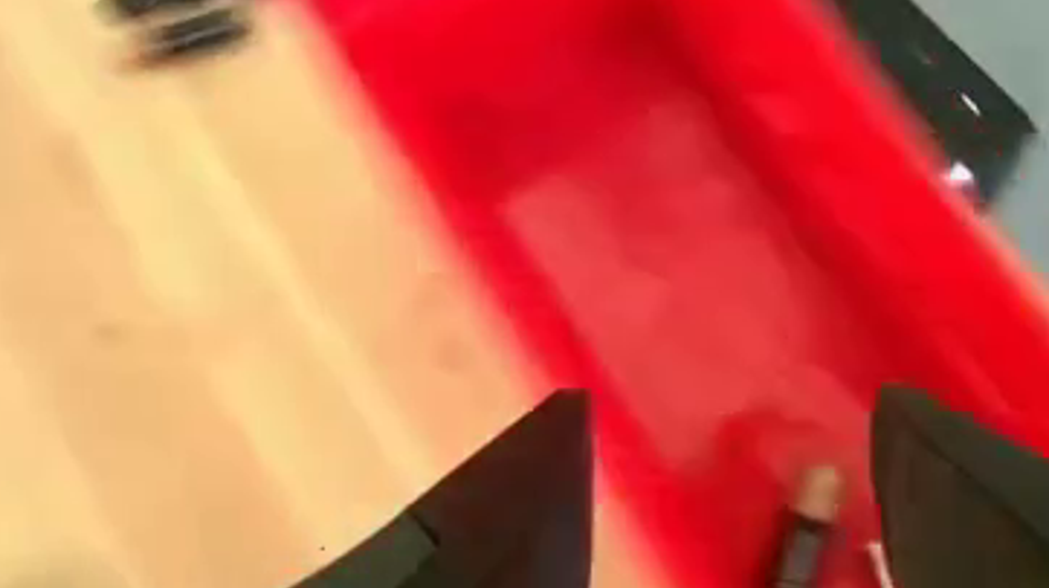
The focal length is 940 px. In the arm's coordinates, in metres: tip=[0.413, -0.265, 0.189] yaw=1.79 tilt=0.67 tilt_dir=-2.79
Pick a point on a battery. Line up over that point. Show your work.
Battery: pixel (801, 543)
Going straight down, the gripper lands at: (742, 524)
Error right in the image: about 0.017 m
Error up in the image: about -0.006 m
Image right, in the arm's axes = (cos(yaw), sin(yaw)) = (cos(1.79), sin(1.79)) = (-0.217, 0.976)
Image up, in the arm's axes = (-sin(yaw), cos(yaw)) = (-0.976, -0.217)
Move = error right * image right + error up * image up = 0.017 * (-0.217, 0.976) + (-0.006) * (-0.976, -0.217) = (0.002, 0.018) m
Target = tip + move = (0.413, -0.265) + (0.002, 0.018) = (0.415, -0.247) m
Distance to move = sqrt(0.002^2 + 0.018^2) = 0.018 m
Lined up before moving (within 0.02 m)? 0.018 < 0.02, so yes
